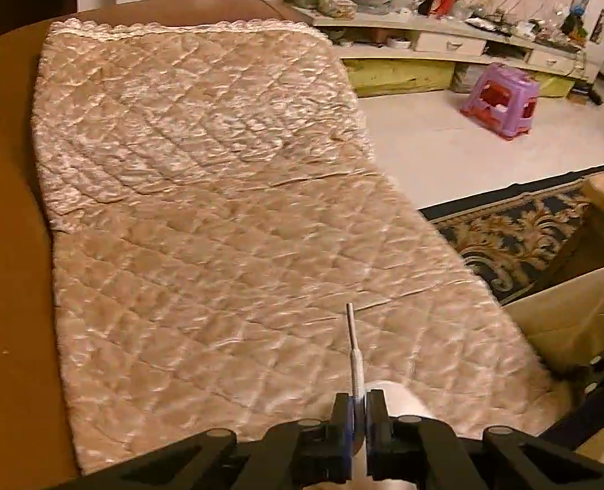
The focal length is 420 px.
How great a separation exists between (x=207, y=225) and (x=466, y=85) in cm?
194.3

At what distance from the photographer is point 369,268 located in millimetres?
499

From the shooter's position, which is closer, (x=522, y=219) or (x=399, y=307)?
(x=399, y=307)

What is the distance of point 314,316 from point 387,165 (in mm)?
1112

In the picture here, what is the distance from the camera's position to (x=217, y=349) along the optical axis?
0.403 m

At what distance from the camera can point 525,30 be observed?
2.030 meters

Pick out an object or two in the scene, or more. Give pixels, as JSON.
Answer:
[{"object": "white shoelace", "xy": [355, 360]}, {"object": "shoe", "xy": [406, 403]}]

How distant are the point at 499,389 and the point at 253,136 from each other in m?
0.494

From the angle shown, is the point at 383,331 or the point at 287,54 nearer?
the point at 383,331

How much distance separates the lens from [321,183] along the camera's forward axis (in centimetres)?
61.0

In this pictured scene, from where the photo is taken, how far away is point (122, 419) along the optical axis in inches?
13.36

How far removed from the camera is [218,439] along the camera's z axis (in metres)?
0.089

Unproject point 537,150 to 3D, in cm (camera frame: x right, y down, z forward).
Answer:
(110.6, -49.4, 174.8)

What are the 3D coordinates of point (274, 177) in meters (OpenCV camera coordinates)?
(-0.042, -0.101, 0.613)

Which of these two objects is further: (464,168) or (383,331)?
(464,168)

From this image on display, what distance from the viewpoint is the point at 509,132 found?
1.742 m

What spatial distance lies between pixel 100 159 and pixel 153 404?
13.80 inches

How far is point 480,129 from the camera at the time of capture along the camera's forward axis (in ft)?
5.877
